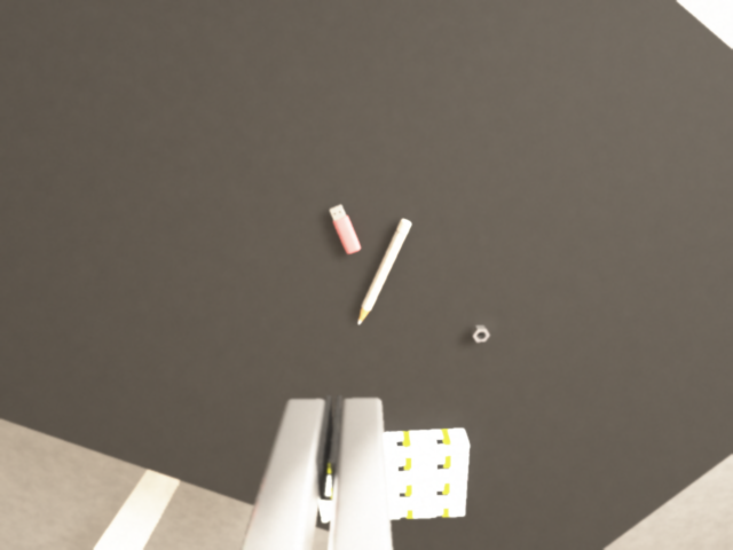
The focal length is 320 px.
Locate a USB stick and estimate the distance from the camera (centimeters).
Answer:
[345, 229], 31.6 centimeters

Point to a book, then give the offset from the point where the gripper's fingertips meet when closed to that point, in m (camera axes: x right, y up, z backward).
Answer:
[422,474], offset (0.082, -0.219, -0.323)

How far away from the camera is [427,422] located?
0.42 metres

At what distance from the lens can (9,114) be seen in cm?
28.6

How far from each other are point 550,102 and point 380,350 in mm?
294

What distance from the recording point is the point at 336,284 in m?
0.35

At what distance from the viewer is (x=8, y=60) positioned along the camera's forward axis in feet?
0.89

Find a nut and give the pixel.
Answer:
(478, 330)

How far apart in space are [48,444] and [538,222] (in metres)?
2.43

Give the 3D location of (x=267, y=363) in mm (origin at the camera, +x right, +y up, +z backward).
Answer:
(-118, -106, -386)

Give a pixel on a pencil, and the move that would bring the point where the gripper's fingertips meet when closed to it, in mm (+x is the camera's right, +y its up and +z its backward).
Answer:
(385, 267), offset (29, 50, -230)

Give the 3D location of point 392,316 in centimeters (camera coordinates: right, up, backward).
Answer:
(2.9, -4.7, -36.2)

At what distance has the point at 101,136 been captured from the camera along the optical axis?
293 millimetres

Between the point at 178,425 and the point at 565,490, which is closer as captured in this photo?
the point at 178,425

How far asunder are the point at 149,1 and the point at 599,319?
51.9cm

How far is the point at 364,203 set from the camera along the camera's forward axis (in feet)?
1.03

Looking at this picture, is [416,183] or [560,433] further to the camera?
[560,433]

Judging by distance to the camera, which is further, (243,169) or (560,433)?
(560,433)

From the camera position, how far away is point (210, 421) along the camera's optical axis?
41.9 centimetres

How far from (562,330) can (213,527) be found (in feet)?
7.85

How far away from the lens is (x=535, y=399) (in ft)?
1.33
